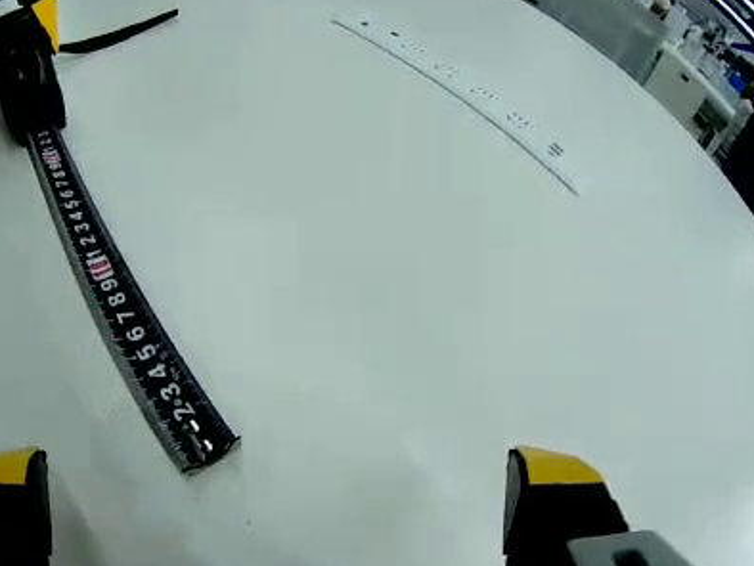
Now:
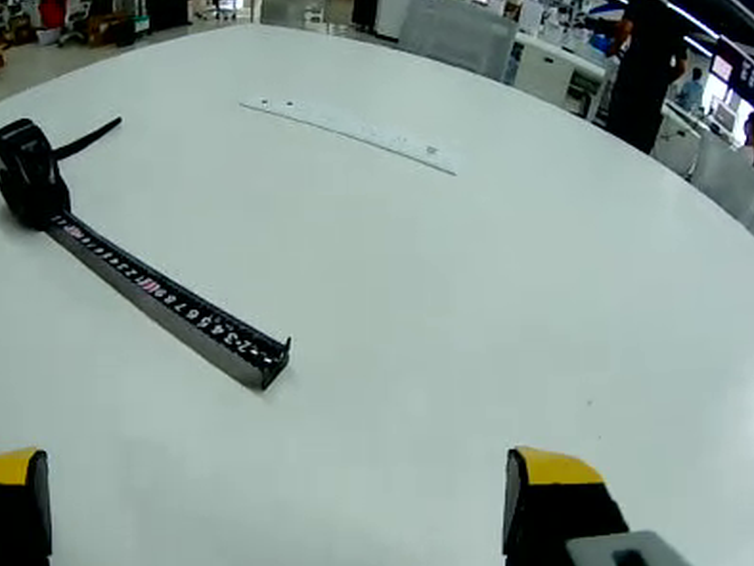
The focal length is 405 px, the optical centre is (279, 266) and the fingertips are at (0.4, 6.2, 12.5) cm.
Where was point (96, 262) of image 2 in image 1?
[57, 212]
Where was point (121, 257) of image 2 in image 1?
[87, 211]
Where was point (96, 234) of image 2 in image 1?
[75, 168]
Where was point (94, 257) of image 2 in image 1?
[57, 203]
